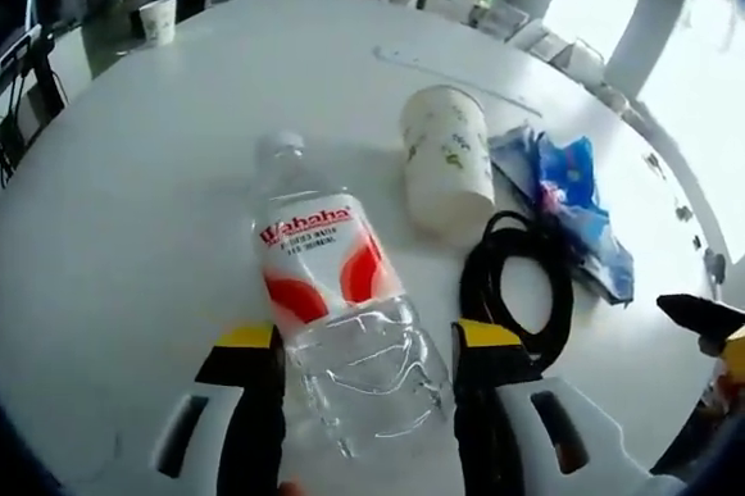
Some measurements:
Between the red-and-white label and the white cup at column 450, row 187, which is at greater depth? Answer in JSON.
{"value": "white cup"}

how wide the red-and-white label is (cm)? Answer in JSON.
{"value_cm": 4.6}

